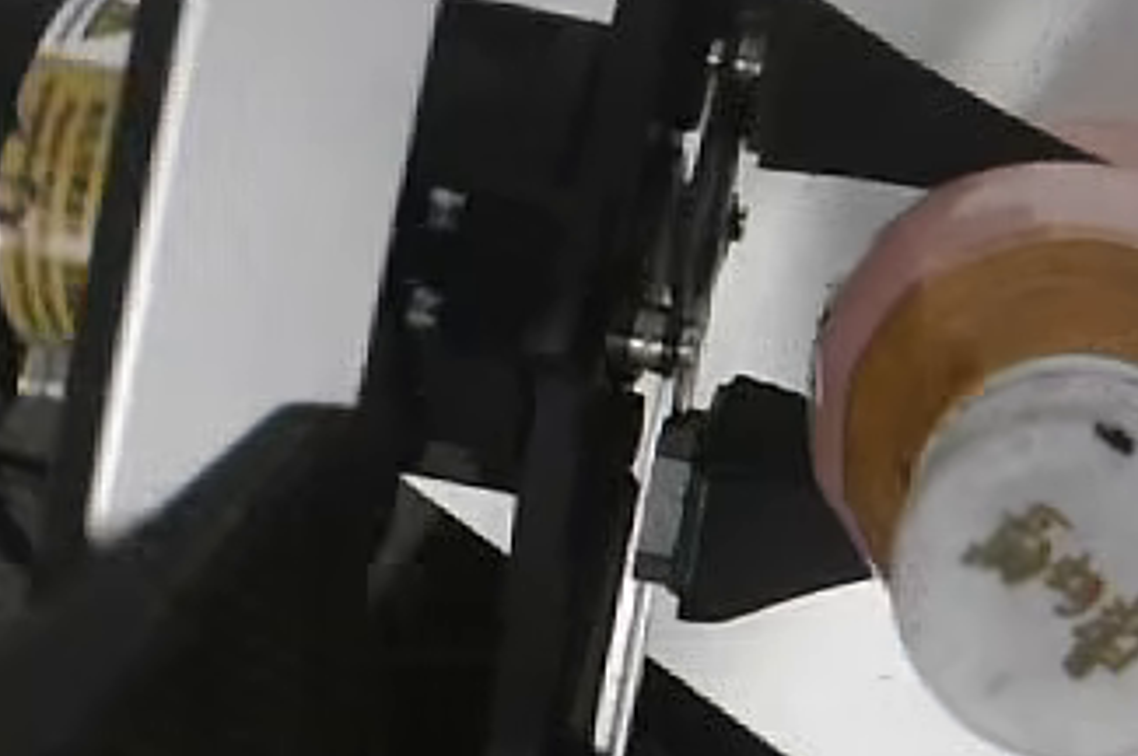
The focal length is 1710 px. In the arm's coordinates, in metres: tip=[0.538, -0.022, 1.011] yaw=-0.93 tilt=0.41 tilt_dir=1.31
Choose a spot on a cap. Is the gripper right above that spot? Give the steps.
Cap: at (1069, 575)
Spot straight below the gripper: (930, 369)
Gap right in the image ≈ 0.016 m
Gap up in the image ≈ -0.008 m
Image right, in the arm's axes = (cos(yaw), sin(yaw)) = (cos(-0.93), sin(-0.93)) = (0.598, -0.802)
Image up, in the arm's axes = (-sin(yaw), cos(yaw)) = (0.802, 0.598)
Move = gap right * image right + gap up * image up = 0.016 * (0.598, -0.802) + (-0.008) * (0.802, 0.598) = (0.003, -0.018) m
Target = tip + move = (0.538, -0.022) + (0.003, -0.018) = (0.541, -0.040) m
Distance to move = sqrt(0.003^2 + (-0.018)^2) = 0.018 m
Lined up (within 0.02 m)? 0.018 < 0.02, so yes
